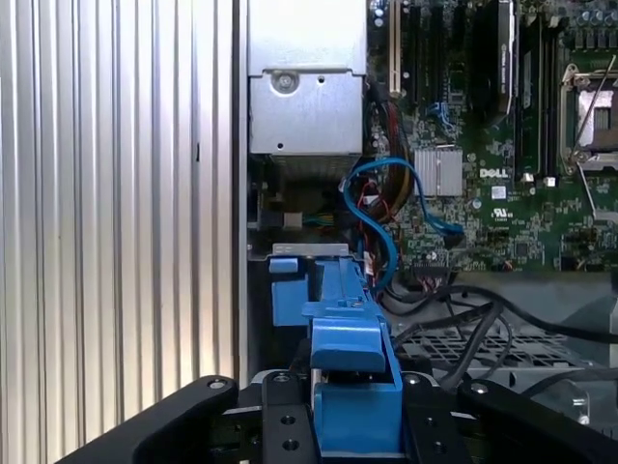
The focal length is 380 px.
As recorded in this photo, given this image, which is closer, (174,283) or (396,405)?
(396,405)

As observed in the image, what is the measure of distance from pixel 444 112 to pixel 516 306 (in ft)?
0.641

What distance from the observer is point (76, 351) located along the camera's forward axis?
1.225ft

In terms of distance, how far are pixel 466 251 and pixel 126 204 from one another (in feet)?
1.078

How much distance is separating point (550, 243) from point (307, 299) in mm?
269

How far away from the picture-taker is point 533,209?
0.357 m

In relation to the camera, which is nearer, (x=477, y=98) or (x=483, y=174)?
(x=477, y=98)

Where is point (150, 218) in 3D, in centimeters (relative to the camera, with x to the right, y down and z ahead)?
(-15.4, -1.8, 37.0)

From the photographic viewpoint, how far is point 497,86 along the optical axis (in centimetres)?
28.7

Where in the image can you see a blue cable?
[418, 183]

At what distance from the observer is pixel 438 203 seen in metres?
0.356

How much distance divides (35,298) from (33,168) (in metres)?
0.127

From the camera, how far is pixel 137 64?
36.7cm

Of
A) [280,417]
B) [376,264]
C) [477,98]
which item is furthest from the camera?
[477,98]

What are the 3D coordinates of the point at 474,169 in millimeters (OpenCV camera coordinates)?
(155, -63, 355)

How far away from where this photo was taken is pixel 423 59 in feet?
1.145

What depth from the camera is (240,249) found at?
208 millimetres

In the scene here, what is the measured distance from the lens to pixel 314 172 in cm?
27.8
